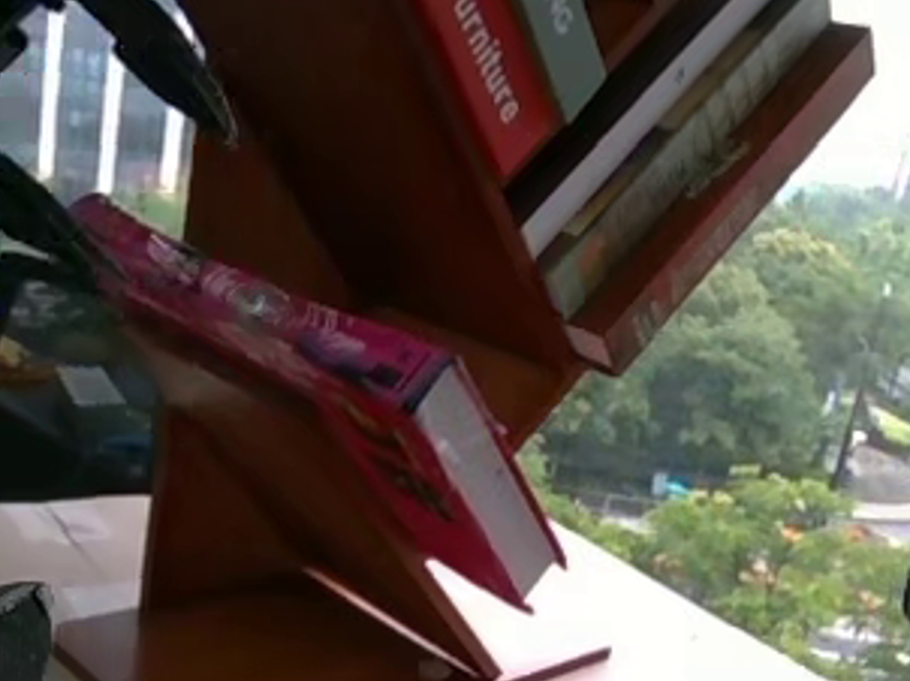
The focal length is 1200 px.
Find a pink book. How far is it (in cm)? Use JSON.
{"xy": [390, 393], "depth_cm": 42.0}
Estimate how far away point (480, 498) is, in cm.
45.7
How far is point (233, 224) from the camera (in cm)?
62.2
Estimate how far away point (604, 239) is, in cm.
56.2
